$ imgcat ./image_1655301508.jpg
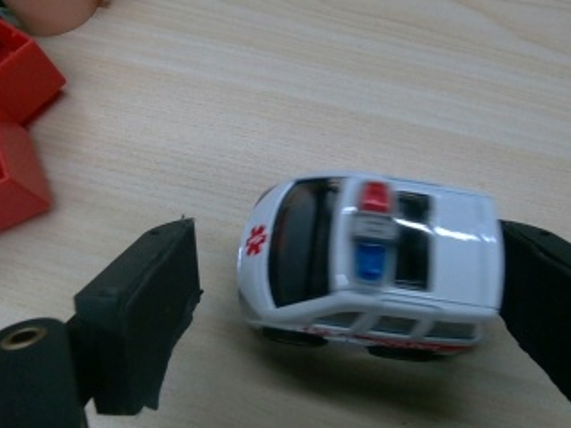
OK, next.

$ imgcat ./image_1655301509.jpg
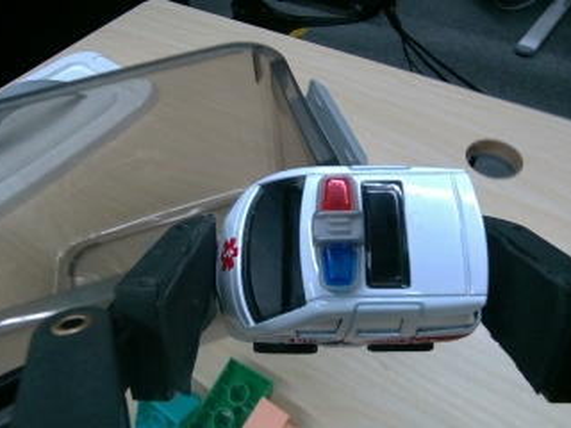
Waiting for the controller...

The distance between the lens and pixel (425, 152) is 36 cm.
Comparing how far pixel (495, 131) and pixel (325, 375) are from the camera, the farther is pixel (495, 131).
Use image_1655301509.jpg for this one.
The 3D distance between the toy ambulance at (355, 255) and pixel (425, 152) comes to 32 cm.
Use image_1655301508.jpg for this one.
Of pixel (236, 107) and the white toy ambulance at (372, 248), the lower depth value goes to the white toy ambulance at (372, 248).
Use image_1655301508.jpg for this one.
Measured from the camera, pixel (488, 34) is 15 cm away.
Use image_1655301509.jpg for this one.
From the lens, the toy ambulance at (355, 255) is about 7 cm away.
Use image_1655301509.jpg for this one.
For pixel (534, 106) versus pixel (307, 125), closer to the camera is pixel (307, 125).
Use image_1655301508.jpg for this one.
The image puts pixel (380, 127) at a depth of 14 cm.
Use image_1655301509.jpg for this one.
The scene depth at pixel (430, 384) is 24 cm.
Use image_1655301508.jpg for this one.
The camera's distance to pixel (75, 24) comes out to 16 cm.
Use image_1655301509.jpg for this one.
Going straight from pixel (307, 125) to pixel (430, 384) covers 18 cm.
